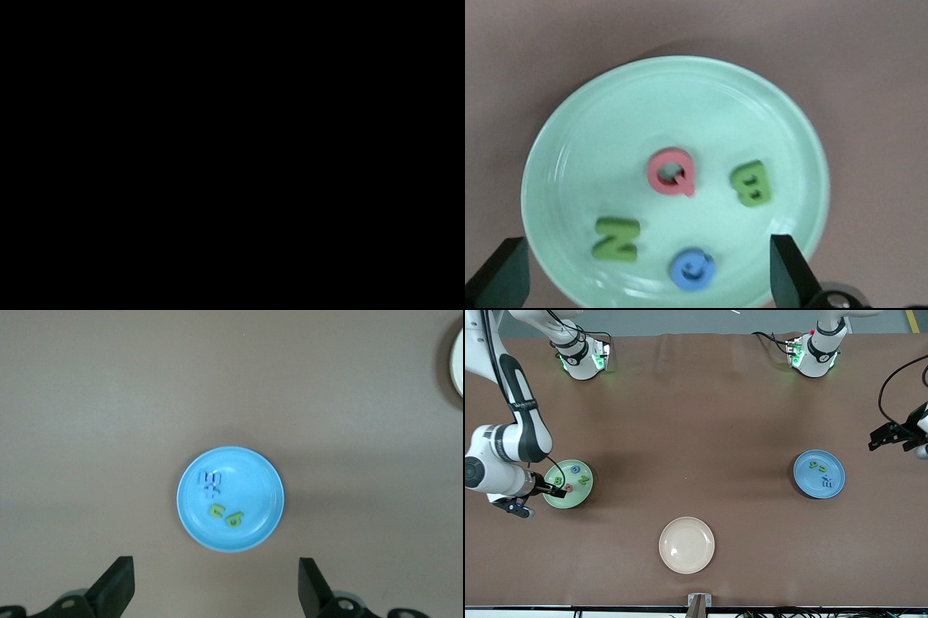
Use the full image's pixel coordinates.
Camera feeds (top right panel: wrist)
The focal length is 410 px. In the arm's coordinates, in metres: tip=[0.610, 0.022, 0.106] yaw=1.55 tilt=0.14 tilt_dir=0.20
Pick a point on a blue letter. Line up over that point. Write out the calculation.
Blue letter: at (691, 268)
Spot straight below the gripper: (653, 140)
Offset right in the image ≈ 0.025 m
Offset up in the image ≈ -0.098 m
Image right, in the arm's axes = (cos(yaw), sin(yaw)) = (cos(1.55), sin(1.55)) = (0.021, 1.000)
Image up, in the arm's axes = (-sin(yaw), cos(yaw)) = (-1.000, 0.021)
Move = offset right · image right + offset up · image up = 0.025 · (0.021, 1.000) + (-0.098) · (-1.000, 0.021) = (0.099, 0.023) m
New position = tip + move = (0.610, 0.022) + (0.099, 0.023) = (0.709, 0.045) m
Distance to move = √(0.099² + 0.023²) = 0.102 m
Lined up before the move (within 0.02 m)? 0.102 ≥ 0.02, so no
